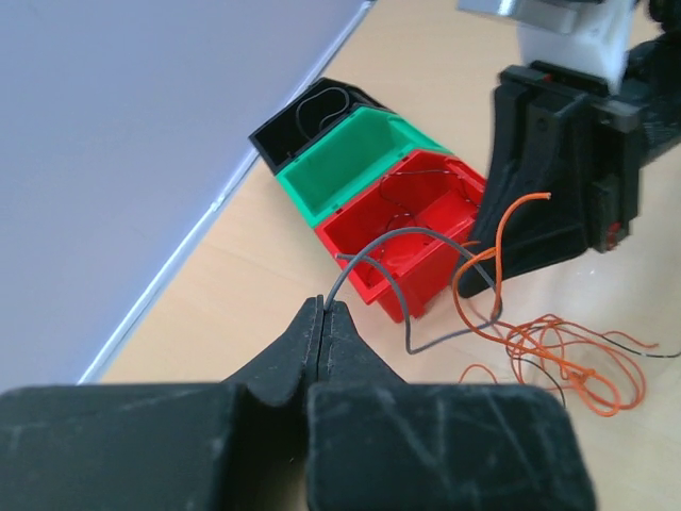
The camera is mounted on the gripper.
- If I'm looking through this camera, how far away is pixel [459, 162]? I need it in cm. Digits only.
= 45.1
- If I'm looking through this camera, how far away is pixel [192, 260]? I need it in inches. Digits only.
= 25.3
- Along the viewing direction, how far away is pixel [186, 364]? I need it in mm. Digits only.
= 534
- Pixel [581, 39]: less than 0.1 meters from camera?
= nope
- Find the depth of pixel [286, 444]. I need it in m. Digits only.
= 0.051
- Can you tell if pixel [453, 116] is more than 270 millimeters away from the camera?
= yep
